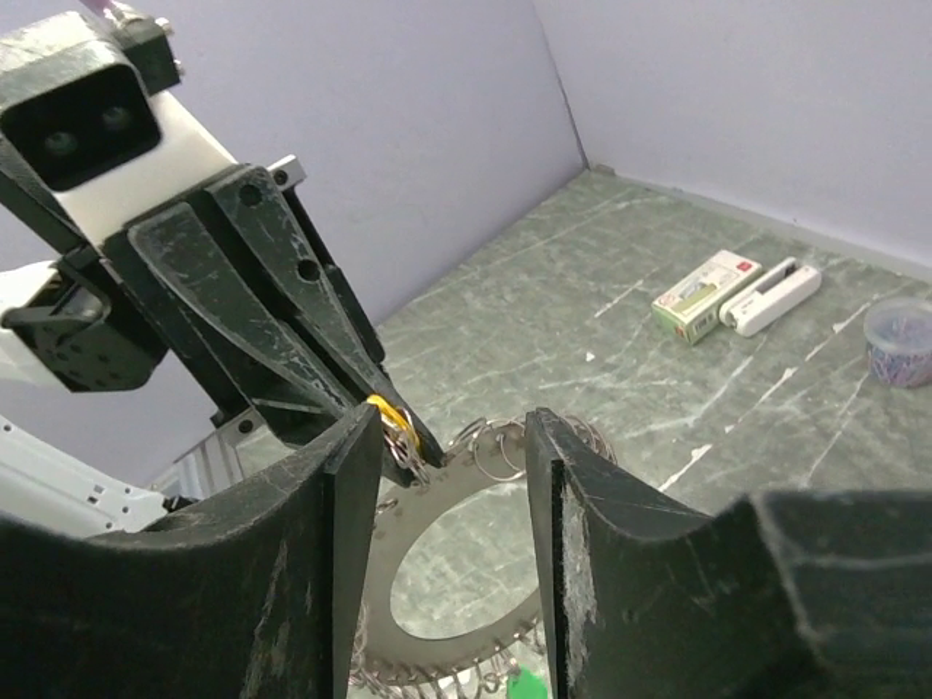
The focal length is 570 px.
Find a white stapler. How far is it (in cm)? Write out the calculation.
Pixel: (791, 283)
Edges: (729, 325), (811, 267)
Apparent size = √((811 − 729)² + (325 − 267)²) = 100 px
True size ≈ 10.5 cm
Depth = focal length × true size ÷ apparent size = 570 × 10.5 ÷ 100 = 59.9 cm
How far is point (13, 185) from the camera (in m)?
0.241
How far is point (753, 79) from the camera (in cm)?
61.2
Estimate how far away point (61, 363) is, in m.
0.308
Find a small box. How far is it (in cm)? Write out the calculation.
Pixel: (688, 309)
Edges: (670, 328), (741, 257)
Apparent size = √((741 − 670)² + (328 − 257)²) = 100 px
True size ≈ 11.5 cm
Depth = focal length × true size ÷ apparent size = 570 × 11.5 ÷ 100 = 65.5 cm
